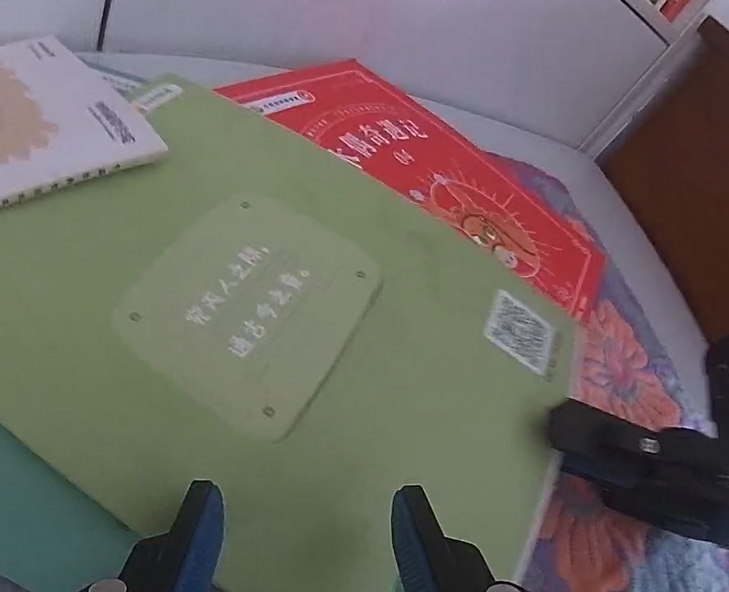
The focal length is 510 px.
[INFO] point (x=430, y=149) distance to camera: 11.6 in
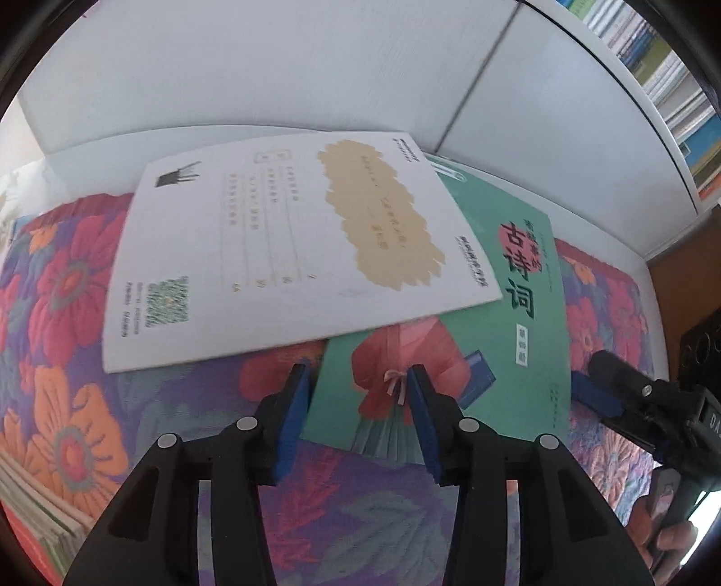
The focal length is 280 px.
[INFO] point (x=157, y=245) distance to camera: 5.2 in
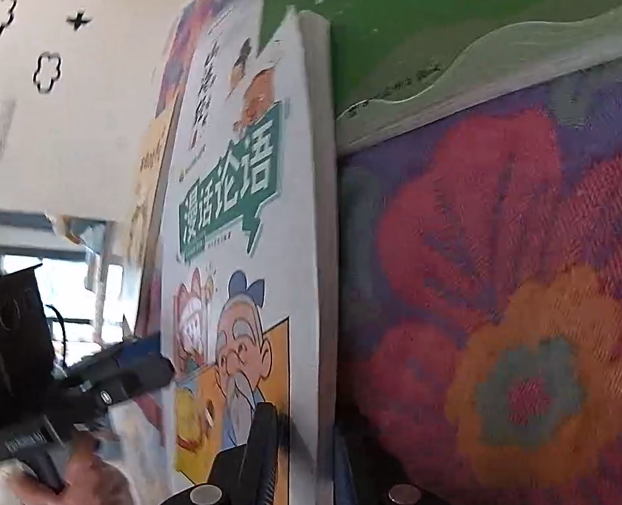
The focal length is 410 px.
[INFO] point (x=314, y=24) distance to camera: 5.2 in
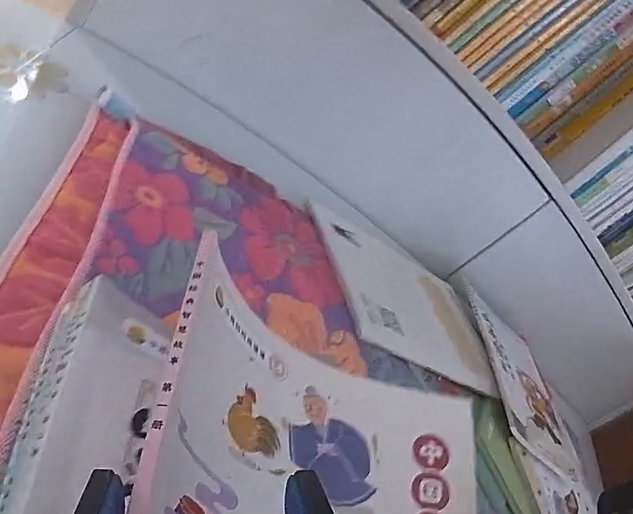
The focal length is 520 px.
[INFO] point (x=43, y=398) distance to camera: 5.9 in
